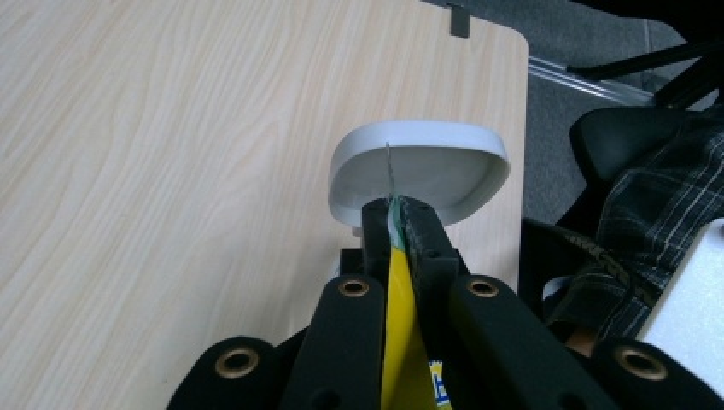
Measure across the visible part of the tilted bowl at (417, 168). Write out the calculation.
Real size ≈ 7.2 cm
Edges: (329, 174), (507, 170)
Size in pixels = √((507 - 329)² + (174 - 170)²) = 178 px
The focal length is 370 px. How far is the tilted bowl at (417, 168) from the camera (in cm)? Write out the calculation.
Distance from the camera = focal length · real size / size in pixels = 370 · 7.2 / 178 = 15.0 cm
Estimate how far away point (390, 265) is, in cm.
8.7
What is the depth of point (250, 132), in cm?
32.7
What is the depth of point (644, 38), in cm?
150.6
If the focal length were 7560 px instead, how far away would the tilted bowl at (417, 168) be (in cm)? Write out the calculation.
Distance from the camera = focal length · real size / size in pixels = 7560 · 7.2 / 178 = 305.8 cm
